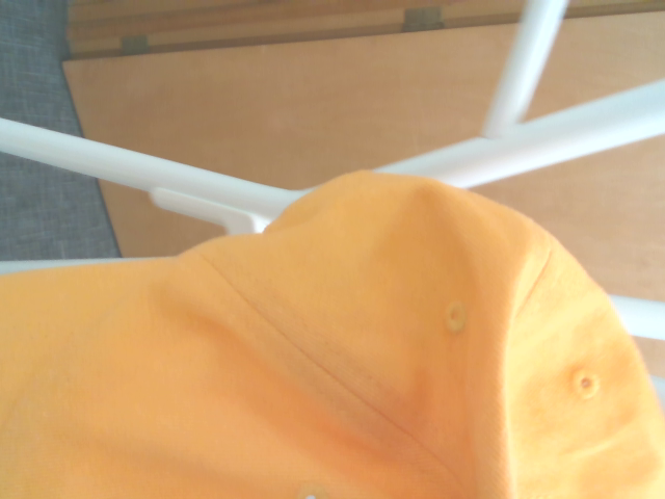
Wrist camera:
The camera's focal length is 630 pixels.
Operator: What's the z-distance of pixel [302, 171] from the camera?
1: 1.95 m
2: 3.88 m
3: 7.71 m
Robot: 1
Operator: Tell me which of pixel [557, 64] and pixel [482, 152] is more distant from the lens.
1: pixel [482, 152]
2: pixel [557, 64]
Robot: 2
Operator: Of pixel [281, 168] and pixel [642, 156], which one is farther from the camera?
1: pixel [642, 156]
2: pixel [281, 168]
Robot: 2
